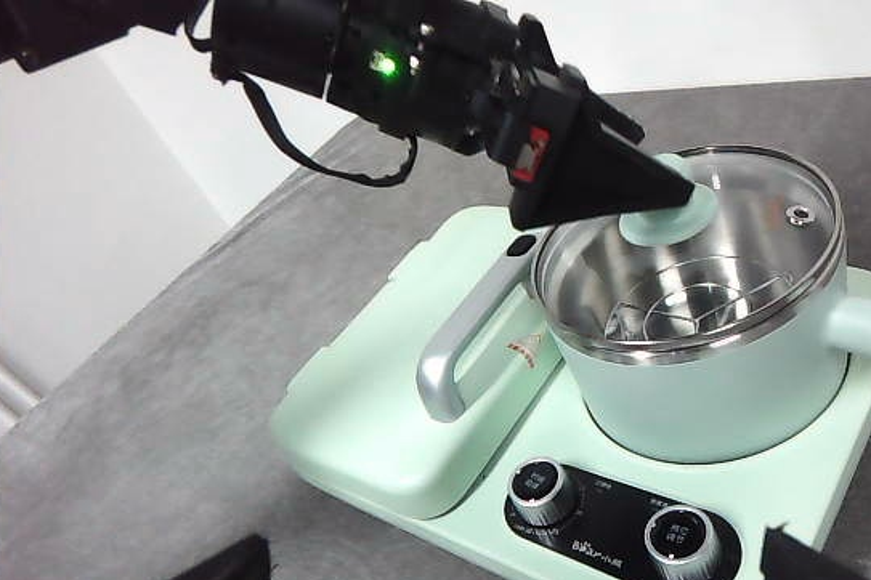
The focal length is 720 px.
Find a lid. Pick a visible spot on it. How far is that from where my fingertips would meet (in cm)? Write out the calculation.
Where the fingertips would meet: pixel (520, 555), depth ≈ 12.3 cm
Lid: pixel (615, 305), depth ≈ 41.2 cm
Ahead = object depth - fingertip depth = 41.2 - 12.3 = 28.9 cm
Right of the fingertips ≈ 5.6 cm
Down from the fingertips ≈ -7.4 cm
Total distance = √(ahead² + right² + down²) = √(28.9² + 5.6² + (-7.4)²) = 30.4 cm
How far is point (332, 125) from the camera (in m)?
1.105
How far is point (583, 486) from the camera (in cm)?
40.1
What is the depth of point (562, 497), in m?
0.387
